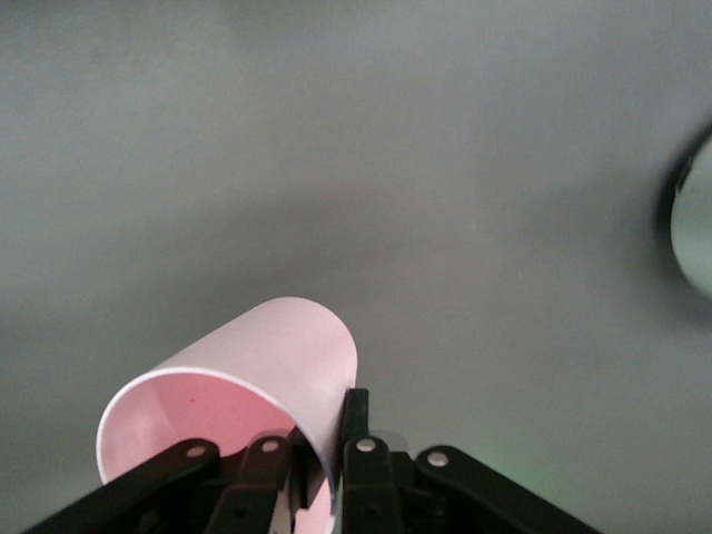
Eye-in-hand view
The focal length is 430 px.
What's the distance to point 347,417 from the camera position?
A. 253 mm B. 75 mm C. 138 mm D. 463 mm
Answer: C. 138 mm
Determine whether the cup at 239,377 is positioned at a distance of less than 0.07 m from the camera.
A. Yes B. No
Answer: B. No
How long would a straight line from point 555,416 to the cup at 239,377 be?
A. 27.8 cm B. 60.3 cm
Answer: B. 60.3 cm
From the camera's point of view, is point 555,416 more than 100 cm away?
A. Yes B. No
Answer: B. No
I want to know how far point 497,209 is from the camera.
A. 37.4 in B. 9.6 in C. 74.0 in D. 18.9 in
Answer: D. 18.9 in
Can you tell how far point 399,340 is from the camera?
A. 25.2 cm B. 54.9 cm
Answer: B. 54.9 cm
